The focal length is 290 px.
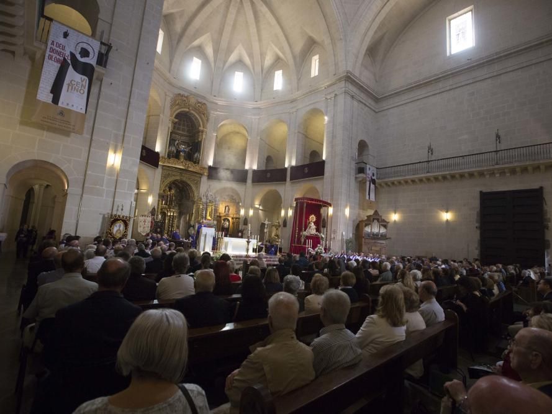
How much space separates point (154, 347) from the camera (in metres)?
1.15

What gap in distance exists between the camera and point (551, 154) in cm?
1183

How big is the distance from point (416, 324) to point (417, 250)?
13.3 metres

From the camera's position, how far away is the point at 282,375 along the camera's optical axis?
1722 millimetres

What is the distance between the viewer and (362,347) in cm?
257

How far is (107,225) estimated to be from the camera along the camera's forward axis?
910 cm

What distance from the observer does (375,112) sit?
18714 mm

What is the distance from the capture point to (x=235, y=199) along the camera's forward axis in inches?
806

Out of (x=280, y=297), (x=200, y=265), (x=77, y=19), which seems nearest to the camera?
(x=280, y=297)

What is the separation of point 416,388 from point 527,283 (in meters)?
8.80

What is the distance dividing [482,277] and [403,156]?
11985mm

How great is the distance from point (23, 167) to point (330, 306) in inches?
405

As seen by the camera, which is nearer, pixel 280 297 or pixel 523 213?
pixel 280 297

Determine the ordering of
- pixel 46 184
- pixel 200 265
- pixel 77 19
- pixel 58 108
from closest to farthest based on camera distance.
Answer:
1. pixel 200 265
2. pixel 58 108
3. pixel 77 19
4. pixel 46 184

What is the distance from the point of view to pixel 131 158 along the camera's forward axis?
973cm

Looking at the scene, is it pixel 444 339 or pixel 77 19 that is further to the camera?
pixel 77 19

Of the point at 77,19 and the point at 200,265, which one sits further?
the point at 77,19

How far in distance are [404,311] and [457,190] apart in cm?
1389

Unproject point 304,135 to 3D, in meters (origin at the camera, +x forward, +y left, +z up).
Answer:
(19.82, -1.96, 4.86)

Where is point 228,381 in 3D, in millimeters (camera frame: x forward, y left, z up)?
(1857, 297, -1094)

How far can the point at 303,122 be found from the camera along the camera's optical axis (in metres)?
19.5

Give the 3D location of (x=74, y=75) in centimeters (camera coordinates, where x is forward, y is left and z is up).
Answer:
(840, 561, 367)

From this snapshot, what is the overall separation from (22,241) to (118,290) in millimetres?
11861
